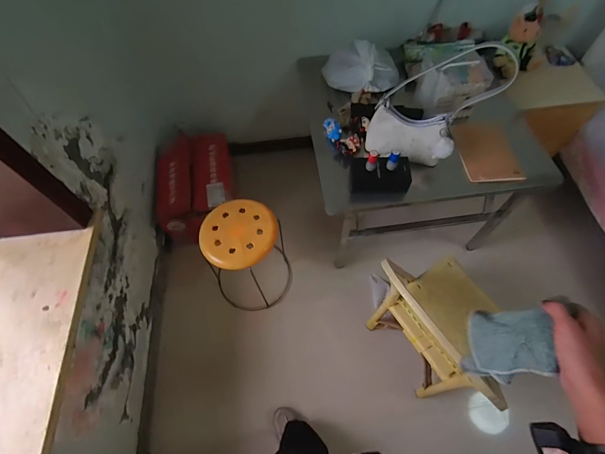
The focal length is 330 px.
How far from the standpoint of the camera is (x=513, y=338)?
461 mm

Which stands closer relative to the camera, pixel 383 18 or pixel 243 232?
pixel 243 232

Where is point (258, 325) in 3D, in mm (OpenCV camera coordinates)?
(-195, 436, 1449)

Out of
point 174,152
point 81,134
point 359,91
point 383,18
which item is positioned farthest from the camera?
point 174,152

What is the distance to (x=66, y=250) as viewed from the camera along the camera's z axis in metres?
0.951

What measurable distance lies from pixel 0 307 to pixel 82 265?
21.9cm

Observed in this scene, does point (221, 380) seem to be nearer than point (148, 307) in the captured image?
No

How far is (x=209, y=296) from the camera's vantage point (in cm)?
152.3

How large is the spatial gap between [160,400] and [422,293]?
1104mm

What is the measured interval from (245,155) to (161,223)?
0.613m

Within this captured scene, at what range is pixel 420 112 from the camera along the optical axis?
46.88 inches

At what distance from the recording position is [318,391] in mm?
1378

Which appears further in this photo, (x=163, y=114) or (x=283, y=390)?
(x=163, y=114)

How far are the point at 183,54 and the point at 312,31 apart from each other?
613 mm

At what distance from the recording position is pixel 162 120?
5.316 ft

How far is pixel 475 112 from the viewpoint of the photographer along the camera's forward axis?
3.763 feet

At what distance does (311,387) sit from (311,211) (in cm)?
86.9

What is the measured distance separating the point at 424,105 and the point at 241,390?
1.355 m

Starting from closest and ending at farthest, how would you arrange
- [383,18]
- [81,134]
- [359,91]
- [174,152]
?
[81,134] < [359,91] < [383,18] < [174,152]

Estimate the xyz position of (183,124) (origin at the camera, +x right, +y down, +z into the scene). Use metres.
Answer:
(-0.611, -0.525, 1.670)

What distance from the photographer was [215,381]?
1441 millimetres

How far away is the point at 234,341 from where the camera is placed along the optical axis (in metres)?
1.481

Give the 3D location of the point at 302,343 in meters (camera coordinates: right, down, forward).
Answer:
(0.001, 0.514, 1.435)
